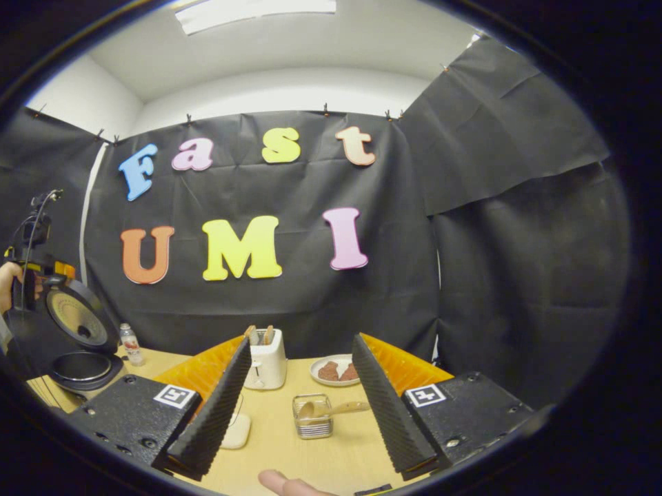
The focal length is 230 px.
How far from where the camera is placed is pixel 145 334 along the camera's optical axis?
665mm

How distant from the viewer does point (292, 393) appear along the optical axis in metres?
0.484

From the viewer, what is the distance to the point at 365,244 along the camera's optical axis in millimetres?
962

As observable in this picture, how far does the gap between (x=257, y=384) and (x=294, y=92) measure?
1.817 meters

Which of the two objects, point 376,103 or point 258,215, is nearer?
point 258,215

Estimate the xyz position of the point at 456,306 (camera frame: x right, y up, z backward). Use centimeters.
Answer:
(56.9, -28.2, -83.0)

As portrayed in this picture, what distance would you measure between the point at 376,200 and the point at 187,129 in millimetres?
1153

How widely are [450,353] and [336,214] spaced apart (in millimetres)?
921

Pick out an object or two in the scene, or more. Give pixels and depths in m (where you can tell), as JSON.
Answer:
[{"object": "wooden spoon", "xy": [330, 410], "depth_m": 0.295}, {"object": "rice cooker", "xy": [84, 342]}]

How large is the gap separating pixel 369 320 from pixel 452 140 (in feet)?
3.274

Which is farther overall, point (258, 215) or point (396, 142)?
point (396, 142)

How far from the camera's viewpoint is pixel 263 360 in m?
0.494

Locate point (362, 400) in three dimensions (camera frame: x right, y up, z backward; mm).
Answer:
(102, -445, -438)

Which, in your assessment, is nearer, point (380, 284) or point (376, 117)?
point (380, 284)

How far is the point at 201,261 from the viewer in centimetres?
83.4

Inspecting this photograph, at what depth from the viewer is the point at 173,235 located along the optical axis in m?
0.803

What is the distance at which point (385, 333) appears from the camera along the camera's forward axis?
0.915 metres

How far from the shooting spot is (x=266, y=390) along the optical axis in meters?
0.491
